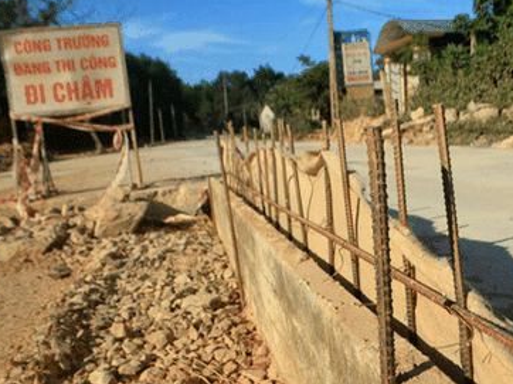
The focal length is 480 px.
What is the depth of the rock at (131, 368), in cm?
359.2
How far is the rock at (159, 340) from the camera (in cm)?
406.2
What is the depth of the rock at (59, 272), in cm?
585.7
